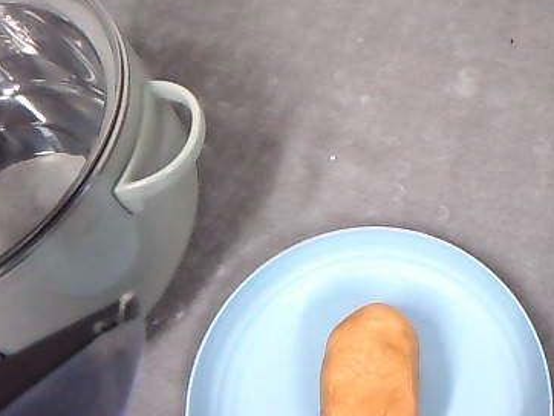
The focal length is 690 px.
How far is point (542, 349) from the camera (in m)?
0.373
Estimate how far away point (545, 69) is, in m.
0.506
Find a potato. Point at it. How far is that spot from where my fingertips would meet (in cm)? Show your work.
Where the fingertips would meet: at (375, 314), depth: about 13.4 cm
Potato: at (369, 375), depth: about 34.7 cm
Ahead = object depth - fingertip depth = 34.7 - 13.4 = 21.3 cm
Right of the fingertips: about -0.3 cm
Down from the fingertips: about 7.2 cm
Distance = sqrt(ahead^2 + right^2 + down^2) = sqrt(21.3^2 + (-0.3)^2 + 7.2^2) = 22.5 cm
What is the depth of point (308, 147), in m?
0.491
